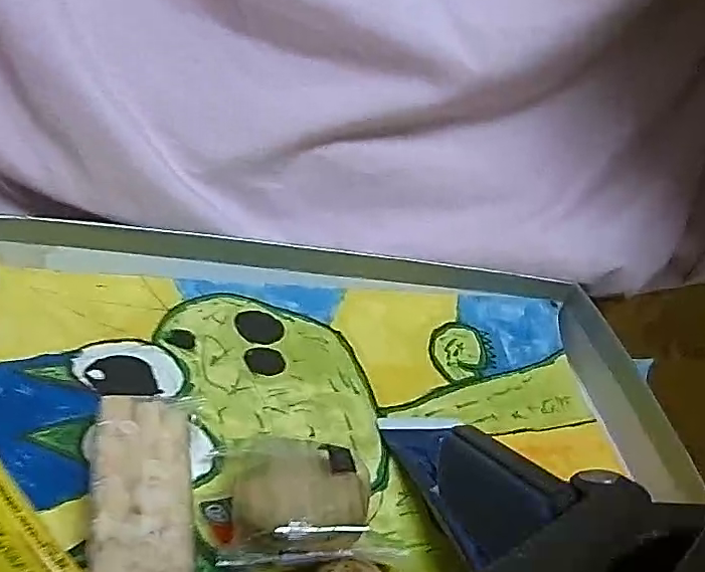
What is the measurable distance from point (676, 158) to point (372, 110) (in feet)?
0.762

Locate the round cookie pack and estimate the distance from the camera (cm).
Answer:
[303, 490], 26.7 cm

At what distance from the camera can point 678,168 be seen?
1.572 feet

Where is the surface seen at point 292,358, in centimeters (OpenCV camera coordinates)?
(-2.9, 3.5, 36.8)

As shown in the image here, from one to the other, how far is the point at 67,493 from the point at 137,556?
0.198 feet

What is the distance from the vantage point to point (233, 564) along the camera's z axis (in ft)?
0.855

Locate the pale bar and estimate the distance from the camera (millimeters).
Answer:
(142, 515), 238 millimeters

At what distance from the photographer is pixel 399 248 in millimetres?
420

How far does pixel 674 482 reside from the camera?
329mm

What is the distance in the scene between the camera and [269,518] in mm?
256

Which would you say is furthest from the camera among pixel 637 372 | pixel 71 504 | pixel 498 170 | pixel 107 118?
pixel 498 170

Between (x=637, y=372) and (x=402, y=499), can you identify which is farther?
(x=637, y=372)

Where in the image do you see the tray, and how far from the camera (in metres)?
(631, 400), 0.374 metres

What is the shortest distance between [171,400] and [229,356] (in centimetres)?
4.3

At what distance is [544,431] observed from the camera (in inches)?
14.78

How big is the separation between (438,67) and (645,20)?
0.165 meters

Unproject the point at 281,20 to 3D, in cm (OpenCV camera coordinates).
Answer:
(-3.3, -13.5, 36.7)

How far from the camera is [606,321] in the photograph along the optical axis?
0.408 m

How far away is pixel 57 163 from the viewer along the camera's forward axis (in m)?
0.346

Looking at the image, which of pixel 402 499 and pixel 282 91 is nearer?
pixel 402 499
